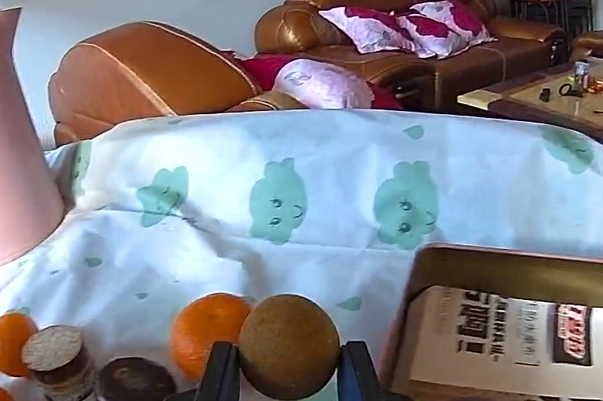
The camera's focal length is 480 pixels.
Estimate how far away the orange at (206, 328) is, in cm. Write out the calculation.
Real size: about 4.4 cm
Opposite edges: (174, 360), (238, 297)
Apparent size = sqrt((238 - 174)^2 + (360 - 297)^2) = 90 px
Depth = focal length * real size / apparent size = 480 * 4.4 / 90 = 23.5 cm
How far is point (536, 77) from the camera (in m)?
1.755
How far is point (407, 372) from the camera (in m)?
0.215
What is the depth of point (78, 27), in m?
2.011
